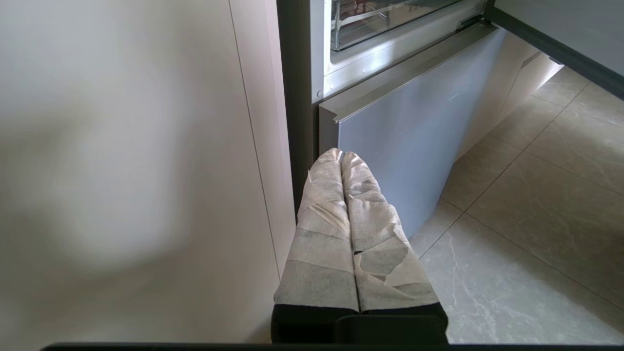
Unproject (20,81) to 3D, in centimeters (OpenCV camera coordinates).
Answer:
(-23.8, -8.0, 26.0)

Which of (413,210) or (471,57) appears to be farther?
(413,210)

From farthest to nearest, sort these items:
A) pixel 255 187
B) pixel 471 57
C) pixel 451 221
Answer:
pixel 451 221, pixel 471 57, pixel 255 187

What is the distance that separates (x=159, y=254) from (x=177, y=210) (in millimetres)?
81

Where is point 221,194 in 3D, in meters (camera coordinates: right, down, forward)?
(-0.141, 0.024, 0.498)

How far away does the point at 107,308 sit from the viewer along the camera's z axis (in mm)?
457

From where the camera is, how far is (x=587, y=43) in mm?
653

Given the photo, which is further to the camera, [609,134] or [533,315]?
[609,134]

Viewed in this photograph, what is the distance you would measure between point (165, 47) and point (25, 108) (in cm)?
13.2

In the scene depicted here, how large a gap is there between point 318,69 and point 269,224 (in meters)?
0.32

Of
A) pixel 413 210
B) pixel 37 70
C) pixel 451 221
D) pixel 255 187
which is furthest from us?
pixel 451 221

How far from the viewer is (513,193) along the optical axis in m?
1.42

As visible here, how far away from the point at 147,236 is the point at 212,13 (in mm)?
300

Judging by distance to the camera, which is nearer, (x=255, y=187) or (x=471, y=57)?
(x=255, y=187)

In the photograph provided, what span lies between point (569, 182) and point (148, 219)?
1.75 metres

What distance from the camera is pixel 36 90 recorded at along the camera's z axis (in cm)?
27.1

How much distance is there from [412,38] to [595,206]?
1.33 meters

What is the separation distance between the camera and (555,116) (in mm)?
1802

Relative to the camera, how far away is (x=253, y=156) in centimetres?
50.3

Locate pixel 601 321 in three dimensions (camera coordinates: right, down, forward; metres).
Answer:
(0.948, 0.467, 1.033)

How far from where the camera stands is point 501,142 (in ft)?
5.44

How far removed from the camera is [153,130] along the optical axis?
36.4 centimetres

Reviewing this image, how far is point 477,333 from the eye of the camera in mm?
1016
